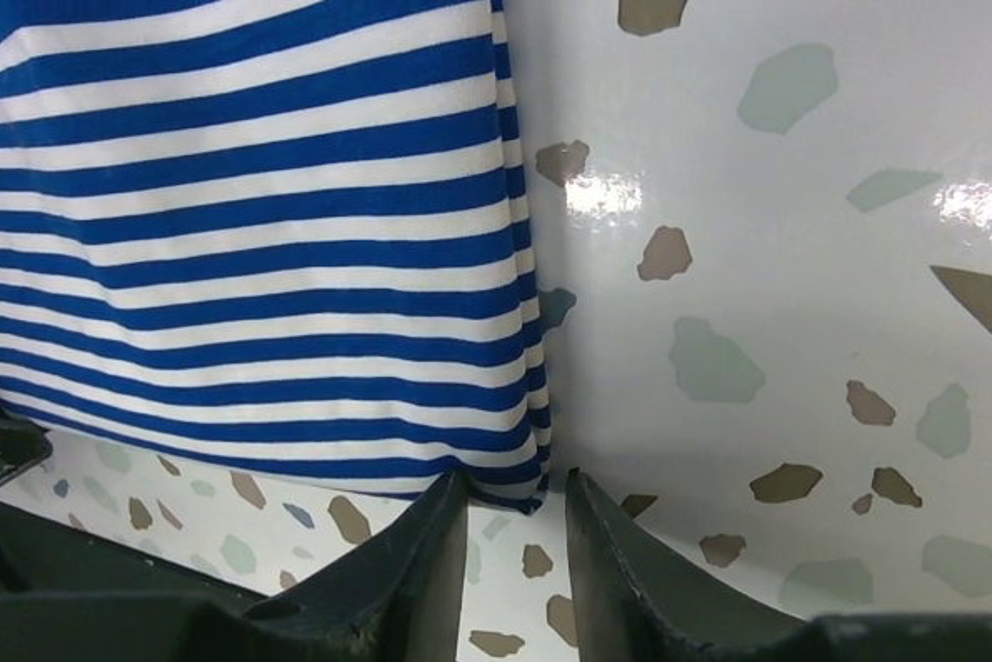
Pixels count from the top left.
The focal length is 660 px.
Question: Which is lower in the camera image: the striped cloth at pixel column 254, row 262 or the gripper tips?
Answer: the gripper tips

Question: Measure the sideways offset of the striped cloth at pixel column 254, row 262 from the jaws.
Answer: left: 5.4 centimeters

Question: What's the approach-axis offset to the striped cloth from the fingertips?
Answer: 2.8 centimeters

